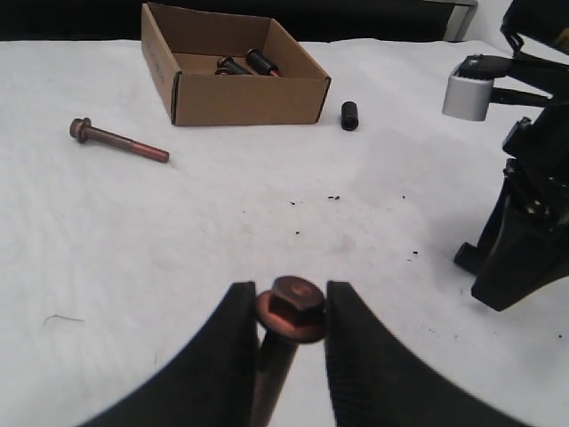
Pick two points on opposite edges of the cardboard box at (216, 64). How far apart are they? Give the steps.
Physical span ≈ 16.8 cm
Edges: (148, 64), (316, 64)
Apparent span = 316 - 148 = 168 px
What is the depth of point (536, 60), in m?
0.249
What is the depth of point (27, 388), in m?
0.202
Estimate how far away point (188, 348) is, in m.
0.084
